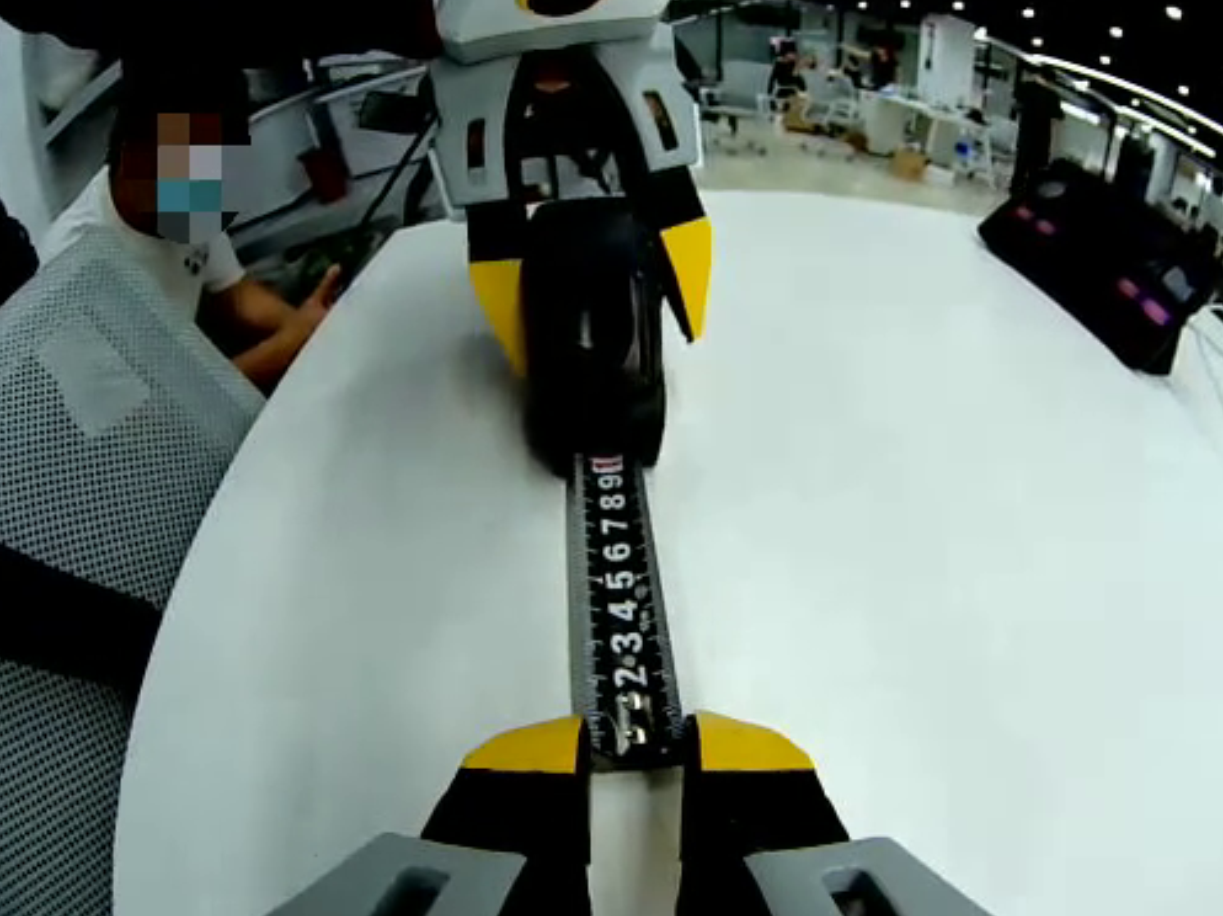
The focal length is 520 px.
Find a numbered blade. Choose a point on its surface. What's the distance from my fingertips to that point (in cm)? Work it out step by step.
Where the fingertips would meet: pixel (654, 699), depth ~ 12.5 cm
Numbered blade: pixel (623, 675), depth ~ 12.5 cm
Forward = object depth - fingertip depth = 12.5 - 12.5 = 0.0 cm
Right of the fingertips ~ -0.8 cm
Down from the fingertips ~ -0.7 cm
Straight-line distance = sqrt(forward**2 + right**2 + down**2) = sqrt(0.0**2 + (-0.8)**2 + (-0.7)**2) = 1.1 cm
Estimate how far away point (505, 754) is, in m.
0.083
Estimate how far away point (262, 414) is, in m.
0.234
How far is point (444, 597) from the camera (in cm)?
15.5
